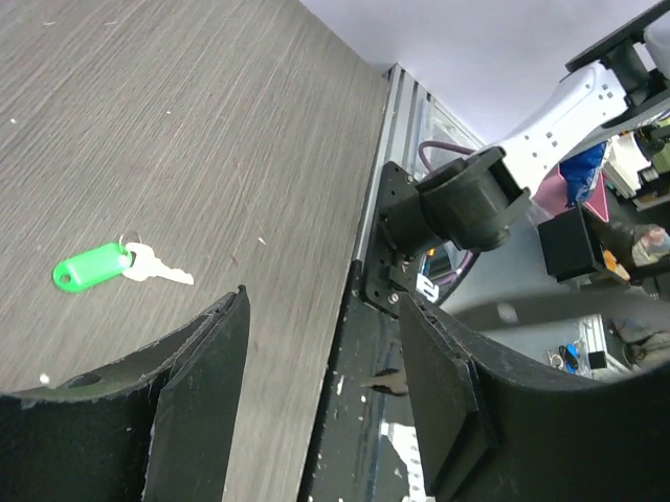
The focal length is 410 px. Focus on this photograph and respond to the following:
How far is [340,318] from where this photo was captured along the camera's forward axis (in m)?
0.398

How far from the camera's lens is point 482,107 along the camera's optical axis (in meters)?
0.666

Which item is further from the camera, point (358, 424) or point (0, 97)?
point (358, 424)

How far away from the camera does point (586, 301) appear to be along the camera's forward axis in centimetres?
77.3

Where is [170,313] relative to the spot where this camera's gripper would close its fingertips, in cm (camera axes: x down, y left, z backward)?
(2.5, 11.6, -14.6)

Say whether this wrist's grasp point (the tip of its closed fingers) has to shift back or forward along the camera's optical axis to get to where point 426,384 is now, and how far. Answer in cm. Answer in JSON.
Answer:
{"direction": "back", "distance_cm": 3.9}

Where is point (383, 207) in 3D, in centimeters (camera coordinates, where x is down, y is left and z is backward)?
(-5.3, -5.5, -47.6)

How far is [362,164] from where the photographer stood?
1.633 feet

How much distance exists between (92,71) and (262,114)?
0.154 metres

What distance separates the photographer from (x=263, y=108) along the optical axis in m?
0.427

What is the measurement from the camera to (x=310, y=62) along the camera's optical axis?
19.88 inches

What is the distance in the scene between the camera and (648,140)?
3.747 ft

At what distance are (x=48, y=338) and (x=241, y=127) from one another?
0.807ft

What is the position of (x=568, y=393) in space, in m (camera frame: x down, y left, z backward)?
(0.016, -0.027, -0.047)

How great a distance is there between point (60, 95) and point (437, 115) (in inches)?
20.60

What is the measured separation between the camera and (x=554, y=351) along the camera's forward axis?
0.624m

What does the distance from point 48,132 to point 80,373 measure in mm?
170

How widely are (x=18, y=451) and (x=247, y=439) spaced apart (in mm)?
285

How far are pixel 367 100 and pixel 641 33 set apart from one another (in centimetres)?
30.5

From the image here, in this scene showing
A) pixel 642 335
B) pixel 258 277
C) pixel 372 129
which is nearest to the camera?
pixel 258 277

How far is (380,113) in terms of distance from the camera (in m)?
0.562

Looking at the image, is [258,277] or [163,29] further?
[163,29]

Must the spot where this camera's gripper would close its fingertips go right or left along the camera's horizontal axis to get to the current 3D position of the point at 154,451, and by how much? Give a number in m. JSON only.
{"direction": "left", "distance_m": 0.025}

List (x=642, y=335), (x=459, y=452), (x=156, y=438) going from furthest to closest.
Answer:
(x=642, y=335) > (x=459, y=452) > (x=156, y=438)

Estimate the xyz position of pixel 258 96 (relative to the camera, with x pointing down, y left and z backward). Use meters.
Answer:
(-0.164, 0.081, -0.428)

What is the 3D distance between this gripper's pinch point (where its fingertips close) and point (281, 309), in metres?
0.212

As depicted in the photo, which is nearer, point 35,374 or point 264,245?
point 35,374
